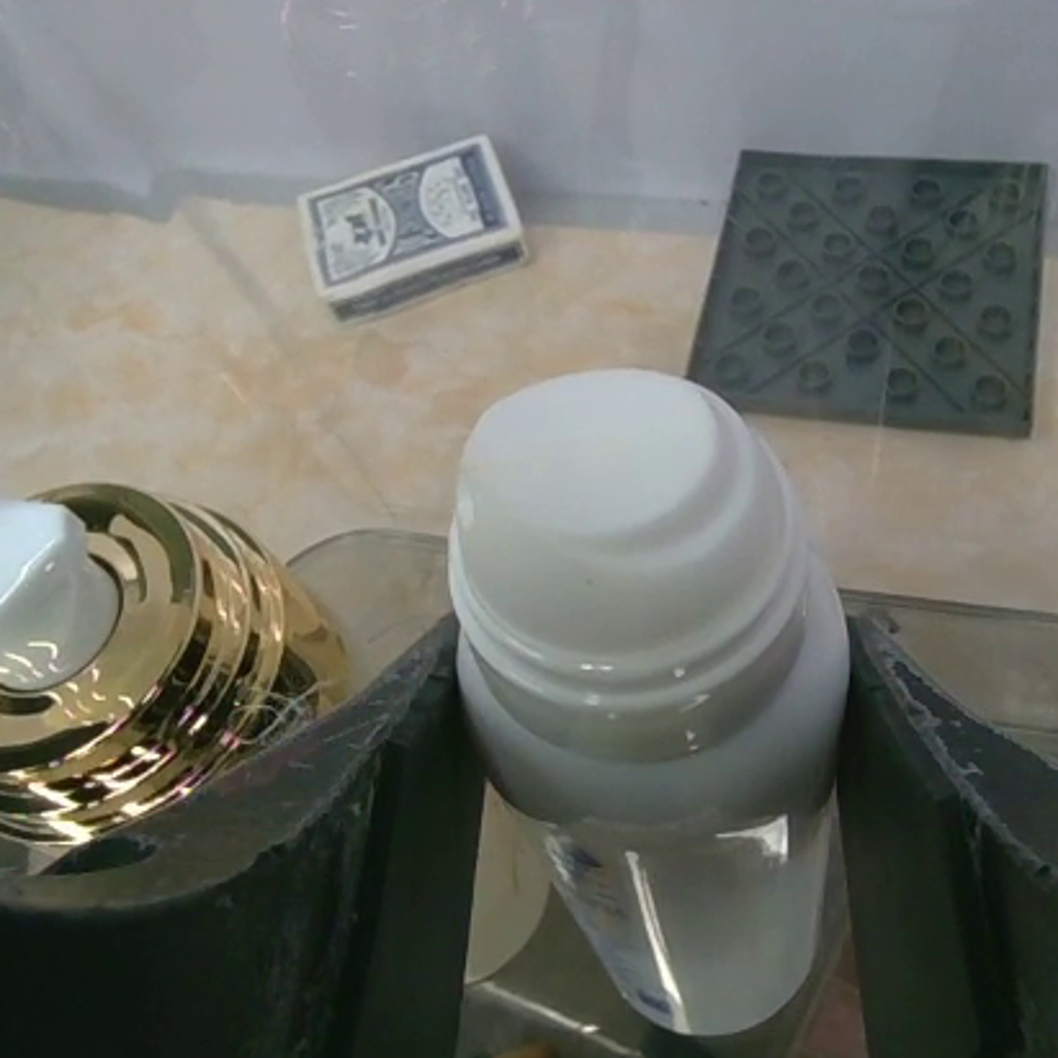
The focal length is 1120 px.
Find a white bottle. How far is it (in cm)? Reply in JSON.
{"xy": [647, 606], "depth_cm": 10.4}
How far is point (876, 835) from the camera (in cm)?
11.1
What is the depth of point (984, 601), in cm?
37.7
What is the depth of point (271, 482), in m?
0.44
